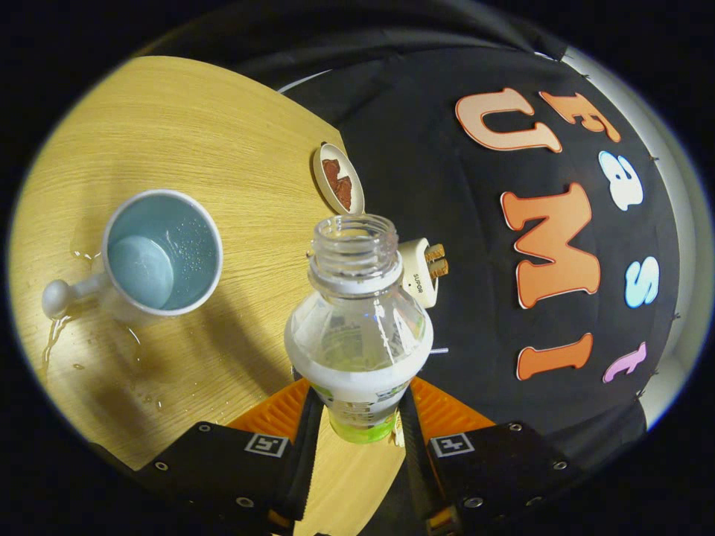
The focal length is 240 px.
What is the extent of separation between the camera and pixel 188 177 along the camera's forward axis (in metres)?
0.218

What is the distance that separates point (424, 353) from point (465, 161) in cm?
65.3

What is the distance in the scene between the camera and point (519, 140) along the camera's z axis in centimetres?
47.6

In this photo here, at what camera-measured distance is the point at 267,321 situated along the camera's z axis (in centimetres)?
28.1

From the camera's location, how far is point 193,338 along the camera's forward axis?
18.9 centimetres

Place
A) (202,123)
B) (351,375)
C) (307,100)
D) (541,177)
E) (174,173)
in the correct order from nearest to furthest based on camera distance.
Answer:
(351,375)
(174,173)
(202,123)
(541,177)
(307,100)

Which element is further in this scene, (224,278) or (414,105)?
(414,105)

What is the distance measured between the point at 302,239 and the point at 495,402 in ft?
2.742

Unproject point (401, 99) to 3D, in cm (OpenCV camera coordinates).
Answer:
(13.3, -61.8, 58.7)

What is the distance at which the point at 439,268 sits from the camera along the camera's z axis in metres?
0.451

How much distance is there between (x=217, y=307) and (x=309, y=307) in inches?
7.47

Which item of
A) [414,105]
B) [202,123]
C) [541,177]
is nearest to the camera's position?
[202,123]

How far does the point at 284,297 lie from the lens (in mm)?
322

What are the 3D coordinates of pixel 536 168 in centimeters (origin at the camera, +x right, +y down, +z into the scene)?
(48.0, -31.7, 47.4)

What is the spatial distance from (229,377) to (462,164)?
0.709m

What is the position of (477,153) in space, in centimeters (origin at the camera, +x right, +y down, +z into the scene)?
(32.3, -36.1, 53.7)

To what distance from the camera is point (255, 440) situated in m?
0.062

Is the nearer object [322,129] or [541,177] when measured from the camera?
[541,177]

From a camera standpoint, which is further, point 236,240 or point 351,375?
point 236,240

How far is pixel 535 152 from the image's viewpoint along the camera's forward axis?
0.463 m

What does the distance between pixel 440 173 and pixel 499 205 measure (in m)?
0.187

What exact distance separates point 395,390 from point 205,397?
8.01 inches

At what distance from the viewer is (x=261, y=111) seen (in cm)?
36.2
